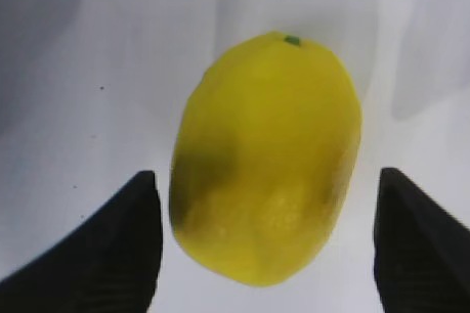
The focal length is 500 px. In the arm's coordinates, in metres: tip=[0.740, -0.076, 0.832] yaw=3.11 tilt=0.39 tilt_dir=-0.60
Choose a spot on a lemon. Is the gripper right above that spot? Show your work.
Lemon: at (266, 159)
Going straight down, the gripper lands at: (263, 203)
Offset right in the picture ≈ 0.001 m
Offset up in the picture ≈ 0.011 m
Picture right, in the arm's axes = (cos(yaw), sin(yaw)) = (cos(3.11), sin(3.11)) = (-1.000, 0.032)
Picture up, in the arm's axes = (-sin(yaw), cos(yaw)) = (-0.032, -1.000)
Move = offset right * picture right + offset up * picture up = 0.001 * (-1.000, 0.032) + 0.011 * (-0.032, -1.000) = (-0.001, -0.011) m
New position = tip + move = (0.740, -0.076) + (-0.001, -0.011) = (0.739, -0.087) m
Length of the move = sqrt((-0.001)^2 + (-0.011)^2) = 0.011 m
Lined up (within 0.02 m)? 0.011 < 0.02, so yes
